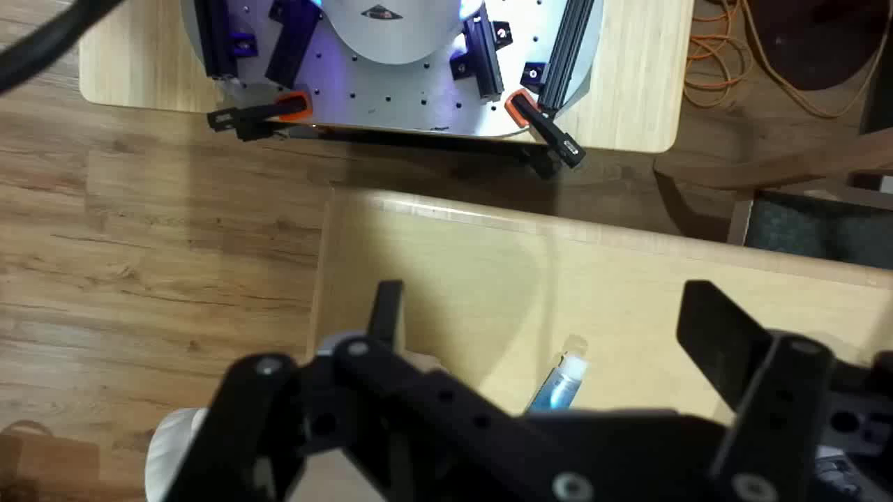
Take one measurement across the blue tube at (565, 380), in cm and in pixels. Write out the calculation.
Actual size ~ 4.4 cm
Endpoints: (549, 371), (579, 389)
Size in the image = sqrt((579 - 549)**2 + (389 - 371)**2) = 35 px
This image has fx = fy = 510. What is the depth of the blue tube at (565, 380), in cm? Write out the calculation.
Depth = focal length * actual size / size in the image = 510 * 4.4 / 35 = 64.1 cm
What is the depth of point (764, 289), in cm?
67.8
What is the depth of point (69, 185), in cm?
132.4
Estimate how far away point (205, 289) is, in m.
1.367
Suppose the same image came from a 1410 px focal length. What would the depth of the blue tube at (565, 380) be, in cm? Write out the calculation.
Depth = focal length * actual size / size in the image = 1410 * 4.4 / 35 = 177.3 cm
